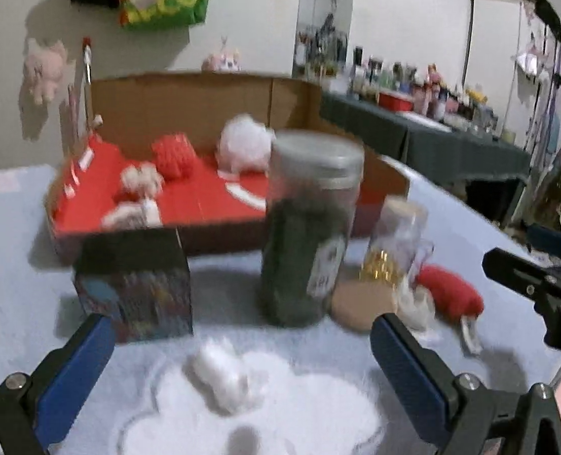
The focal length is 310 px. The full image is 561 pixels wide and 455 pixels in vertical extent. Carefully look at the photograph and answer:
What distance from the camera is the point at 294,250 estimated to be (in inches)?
7.35

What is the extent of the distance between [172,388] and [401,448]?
0.145m

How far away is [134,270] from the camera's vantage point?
154 mm

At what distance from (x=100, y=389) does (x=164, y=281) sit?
82 mm

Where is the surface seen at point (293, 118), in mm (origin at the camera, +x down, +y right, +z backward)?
(-184, 24, -505)

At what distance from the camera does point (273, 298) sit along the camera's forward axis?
21.2 cm

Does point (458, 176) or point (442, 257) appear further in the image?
point (458, 176)

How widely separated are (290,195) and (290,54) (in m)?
1.355

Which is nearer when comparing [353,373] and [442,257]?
[353,373]

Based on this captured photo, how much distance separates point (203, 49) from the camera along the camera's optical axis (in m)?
1.127

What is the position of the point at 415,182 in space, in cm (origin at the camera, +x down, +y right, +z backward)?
(-8.2, 25.2, -53.3)

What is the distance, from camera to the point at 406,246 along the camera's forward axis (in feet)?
0.789

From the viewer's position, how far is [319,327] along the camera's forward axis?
0.728 ft

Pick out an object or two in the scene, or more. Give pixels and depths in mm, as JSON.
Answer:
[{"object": "black cube box", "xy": [135, 281], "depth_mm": 156}, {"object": "small white plush", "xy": [223, 375], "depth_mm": 157}]

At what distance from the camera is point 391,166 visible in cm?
34.3

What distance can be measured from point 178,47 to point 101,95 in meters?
0.914

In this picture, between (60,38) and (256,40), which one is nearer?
(60,38)

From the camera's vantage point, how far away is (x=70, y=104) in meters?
0.975
